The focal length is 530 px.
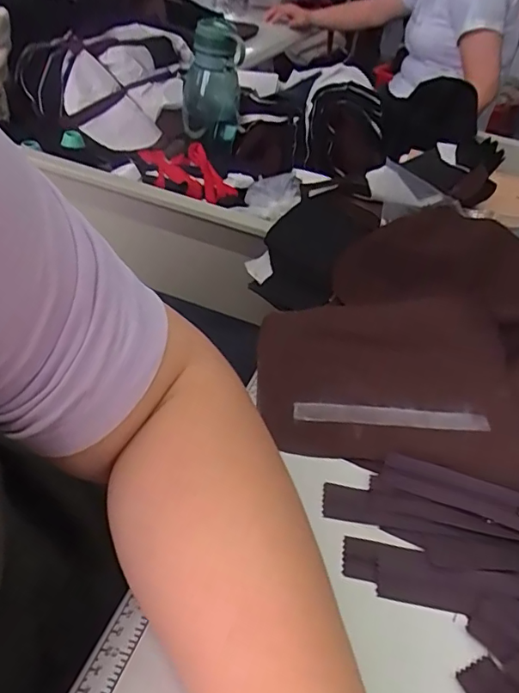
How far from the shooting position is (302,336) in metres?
0.470

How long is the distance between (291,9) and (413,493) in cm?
156.5

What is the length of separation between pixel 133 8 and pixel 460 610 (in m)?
1.160

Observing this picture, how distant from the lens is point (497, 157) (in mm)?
665

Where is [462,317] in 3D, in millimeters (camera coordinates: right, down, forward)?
(178, -25, 465)

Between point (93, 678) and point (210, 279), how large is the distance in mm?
491

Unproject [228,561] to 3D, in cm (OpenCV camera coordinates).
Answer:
(-1.4, 9.7, 24.1)

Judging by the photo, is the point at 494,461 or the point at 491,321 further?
the point at 491,321

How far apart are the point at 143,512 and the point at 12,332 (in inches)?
4.37

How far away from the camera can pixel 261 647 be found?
0.716 ft

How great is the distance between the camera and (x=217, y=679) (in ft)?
0.711

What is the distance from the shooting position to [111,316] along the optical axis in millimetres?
265

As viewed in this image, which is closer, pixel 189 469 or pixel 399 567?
pixel 189 469

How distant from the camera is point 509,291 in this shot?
1.612 feet

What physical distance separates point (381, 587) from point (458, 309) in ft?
0.859

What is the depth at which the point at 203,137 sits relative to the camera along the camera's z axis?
0.847 metres

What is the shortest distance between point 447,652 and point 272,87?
980 mm

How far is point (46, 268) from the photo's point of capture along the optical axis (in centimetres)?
23.6

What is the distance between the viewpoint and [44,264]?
23.5 cm

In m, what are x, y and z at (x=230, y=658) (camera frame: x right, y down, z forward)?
(-0.012, 0.128, 0.218)

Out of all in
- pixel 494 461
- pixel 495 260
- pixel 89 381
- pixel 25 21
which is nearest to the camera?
pixel 89 381

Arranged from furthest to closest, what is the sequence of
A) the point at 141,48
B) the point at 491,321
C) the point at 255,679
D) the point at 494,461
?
the point at 141,48 > the point at 491,321 > the point at 494,461 > the point at 255,679

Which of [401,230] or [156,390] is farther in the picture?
[401,230]
